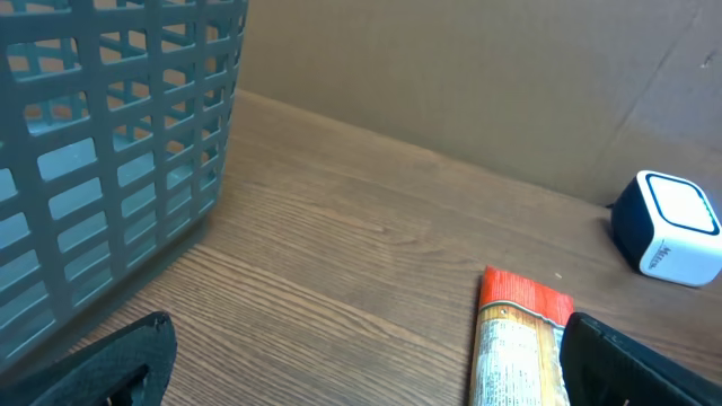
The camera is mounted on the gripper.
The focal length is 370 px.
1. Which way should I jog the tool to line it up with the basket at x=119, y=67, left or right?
left
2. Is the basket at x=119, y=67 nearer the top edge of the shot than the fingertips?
yes
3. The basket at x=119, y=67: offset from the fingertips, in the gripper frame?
left: 11.5 cm, up: 5.5 cm and forward: 11.2 cm
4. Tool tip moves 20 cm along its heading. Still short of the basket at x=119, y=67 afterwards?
no
